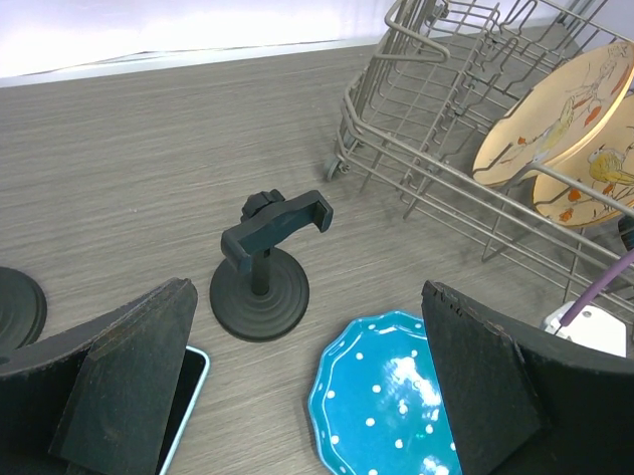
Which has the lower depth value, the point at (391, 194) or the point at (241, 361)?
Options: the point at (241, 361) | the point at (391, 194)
the point at (241, 361)
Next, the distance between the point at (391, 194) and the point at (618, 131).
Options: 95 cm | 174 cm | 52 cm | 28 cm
28 cm
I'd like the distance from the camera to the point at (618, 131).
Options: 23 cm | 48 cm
48 cm
